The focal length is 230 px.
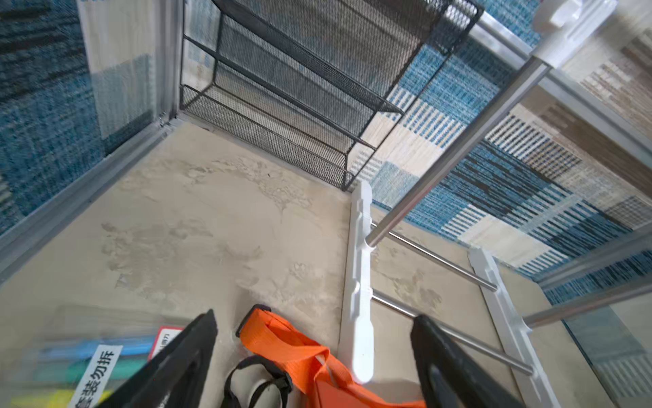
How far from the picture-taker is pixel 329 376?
26.6 cm

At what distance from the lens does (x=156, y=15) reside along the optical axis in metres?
0.376

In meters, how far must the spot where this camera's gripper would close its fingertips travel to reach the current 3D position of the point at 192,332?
0.046

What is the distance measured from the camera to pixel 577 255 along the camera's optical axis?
2.258ft

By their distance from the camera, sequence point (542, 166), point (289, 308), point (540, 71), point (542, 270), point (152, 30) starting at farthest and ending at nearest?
point (542, 270), point (542, 166), point (152, 30), point (289, 308), point (540, 71)

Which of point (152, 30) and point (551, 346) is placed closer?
point (152, 30)

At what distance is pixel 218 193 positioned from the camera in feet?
1.334

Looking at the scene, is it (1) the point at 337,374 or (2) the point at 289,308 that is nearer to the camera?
(1) the point at 337,374

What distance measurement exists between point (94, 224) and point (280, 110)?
34.5 cm

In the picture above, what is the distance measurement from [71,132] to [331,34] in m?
0.419

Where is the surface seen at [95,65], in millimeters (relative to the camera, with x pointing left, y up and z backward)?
(305, 173, -315)

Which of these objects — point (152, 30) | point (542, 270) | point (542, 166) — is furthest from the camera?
point (542, 270)

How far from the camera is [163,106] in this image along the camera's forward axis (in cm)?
47.1

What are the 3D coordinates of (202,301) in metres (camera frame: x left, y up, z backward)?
(0.143, -0.122, -0.290)

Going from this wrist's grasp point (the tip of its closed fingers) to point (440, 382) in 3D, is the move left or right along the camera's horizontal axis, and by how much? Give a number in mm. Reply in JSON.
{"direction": "right", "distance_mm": 44}

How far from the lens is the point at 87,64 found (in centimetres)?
30.4

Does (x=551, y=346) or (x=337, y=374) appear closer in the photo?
(x=337, y=374)

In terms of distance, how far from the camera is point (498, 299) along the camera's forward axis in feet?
1.741

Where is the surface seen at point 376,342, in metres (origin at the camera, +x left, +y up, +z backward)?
(-0.096, -0.211, -0.356)

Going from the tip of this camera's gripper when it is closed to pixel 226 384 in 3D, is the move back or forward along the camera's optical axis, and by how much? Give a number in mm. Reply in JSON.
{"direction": "forward", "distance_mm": 149}

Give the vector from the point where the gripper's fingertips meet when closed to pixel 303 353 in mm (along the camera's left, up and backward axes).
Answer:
(13, -111, -159)

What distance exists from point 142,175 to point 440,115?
1.868ft

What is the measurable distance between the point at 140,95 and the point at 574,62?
0.780 metres

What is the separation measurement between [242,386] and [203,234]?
194 millimetres

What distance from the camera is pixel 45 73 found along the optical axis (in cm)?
25.9

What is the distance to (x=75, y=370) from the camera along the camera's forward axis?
20.1 cm

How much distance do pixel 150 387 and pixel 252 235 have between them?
32.6 centimetres
